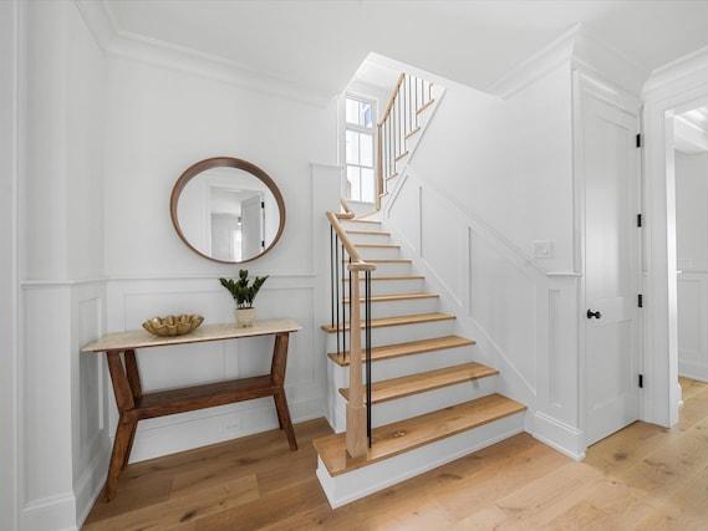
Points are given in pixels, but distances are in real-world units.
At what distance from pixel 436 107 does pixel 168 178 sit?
8.12ft

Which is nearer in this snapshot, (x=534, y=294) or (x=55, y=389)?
(x=55, y=389)

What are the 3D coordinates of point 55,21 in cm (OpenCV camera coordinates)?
(-133, -108, 127)

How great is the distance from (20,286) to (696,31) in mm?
3705

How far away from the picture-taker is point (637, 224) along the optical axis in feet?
7.30

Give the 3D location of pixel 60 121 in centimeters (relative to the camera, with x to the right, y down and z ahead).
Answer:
(-132, -65, 128)

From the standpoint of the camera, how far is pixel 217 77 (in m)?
2.02

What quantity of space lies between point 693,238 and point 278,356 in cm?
420

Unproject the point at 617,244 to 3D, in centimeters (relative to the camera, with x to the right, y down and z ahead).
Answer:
(183, -15, 210)

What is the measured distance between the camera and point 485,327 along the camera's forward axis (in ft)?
7.82

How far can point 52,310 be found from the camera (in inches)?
49.6

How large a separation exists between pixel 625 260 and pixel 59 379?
340 cm

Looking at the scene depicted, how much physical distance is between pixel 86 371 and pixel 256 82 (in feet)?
6.89

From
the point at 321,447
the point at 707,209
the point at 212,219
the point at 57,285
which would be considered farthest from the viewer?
the point at 707,209

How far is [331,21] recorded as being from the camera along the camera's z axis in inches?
66.7

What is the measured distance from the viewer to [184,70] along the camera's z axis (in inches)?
76.3

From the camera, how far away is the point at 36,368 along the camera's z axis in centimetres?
124

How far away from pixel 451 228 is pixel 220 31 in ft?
7.34

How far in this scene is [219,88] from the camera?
2.04 meters

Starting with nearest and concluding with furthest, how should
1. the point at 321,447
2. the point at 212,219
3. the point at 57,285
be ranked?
the point at 57,285, the point at 321,447, the point at 212,219

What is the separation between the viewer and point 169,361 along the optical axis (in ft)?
6.13

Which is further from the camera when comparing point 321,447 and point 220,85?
point 220,85

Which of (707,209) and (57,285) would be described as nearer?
(57,285)
